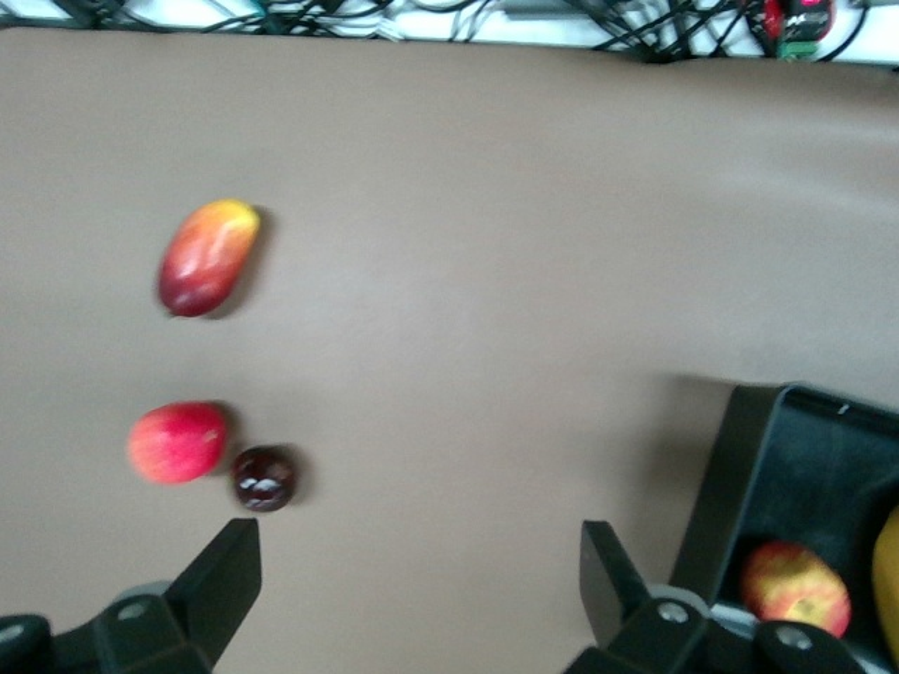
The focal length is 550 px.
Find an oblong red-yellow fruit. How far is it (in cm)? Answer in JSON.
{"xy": [204, 259], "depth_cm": 47.8}
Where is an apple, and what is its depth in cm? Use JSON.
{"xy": [788, 583], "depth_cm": 41.0}
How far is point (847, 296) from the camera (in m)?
0.463
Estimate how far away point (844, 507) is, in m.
0.467
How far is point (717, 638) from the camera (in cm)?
10.2
